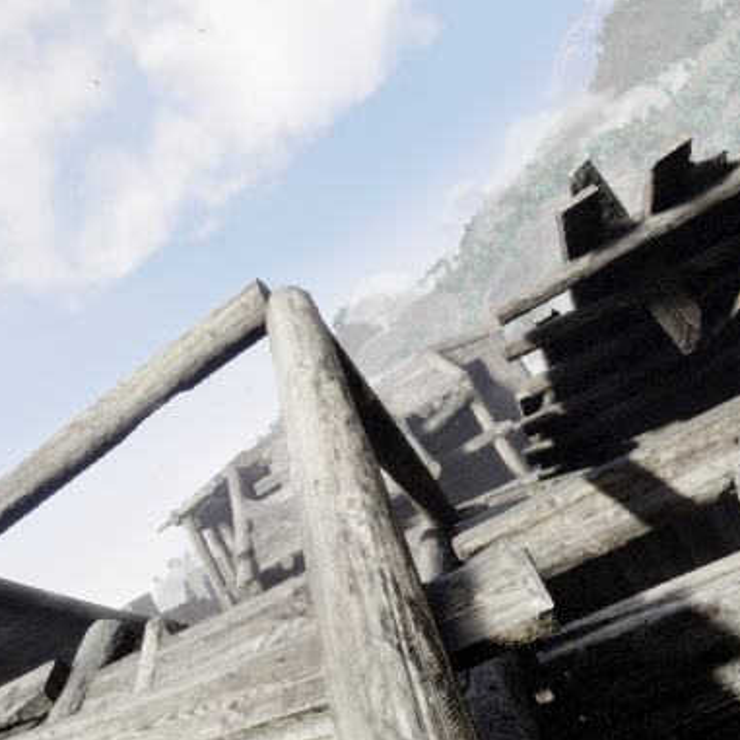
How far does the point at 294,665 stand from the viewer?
2565 millimetres

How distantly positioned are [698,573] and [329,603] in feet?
7.73

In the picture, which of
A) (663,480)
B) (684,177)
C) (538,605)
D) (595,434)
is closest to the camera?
(538,605)

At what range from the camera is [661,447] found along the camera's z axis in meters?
7.13

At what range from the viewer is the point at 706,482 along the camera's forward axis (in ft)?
23.0

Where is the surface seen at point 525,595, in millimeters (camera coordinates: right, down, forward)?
(588, 873, 2384)

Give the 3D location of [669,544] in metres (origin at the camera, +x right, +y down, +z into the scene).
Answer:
(4.39, 2.65, 9.55)

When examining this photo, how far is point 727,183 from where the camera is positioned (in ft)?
20.3

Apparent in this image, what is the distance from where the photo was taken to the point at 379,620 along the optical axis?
2081mm

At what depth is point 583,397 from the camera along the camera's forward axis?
791 cm

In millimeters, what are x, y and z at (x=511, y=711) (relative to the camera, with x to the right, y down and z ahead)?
(663, 1622, 2872)

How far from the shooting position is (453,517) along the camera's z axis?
9141 millimetres

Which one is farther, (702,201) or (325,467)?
(702,201)

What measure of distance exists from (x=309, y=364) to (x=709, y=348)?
19.2 ft

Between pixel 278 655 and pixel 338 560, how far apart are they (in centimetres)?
66

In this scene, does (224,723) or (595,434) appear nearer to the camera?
(224,723)

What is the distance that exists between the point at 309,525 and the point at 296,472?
0.48 metres

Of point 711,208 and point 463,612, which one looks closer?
point 463,612

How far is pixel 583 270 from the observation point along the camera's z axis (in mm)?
6252

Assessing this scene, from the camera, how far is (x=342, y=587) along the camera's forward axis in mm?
2263

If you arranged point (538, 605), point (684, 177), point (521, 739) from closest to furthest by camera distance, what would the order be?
point (538, 605) < point (521, 739) < point (684, 177)

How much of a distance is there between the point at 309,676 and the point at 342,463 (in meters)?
0.98

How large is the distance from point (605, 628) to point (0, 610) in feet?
20.9
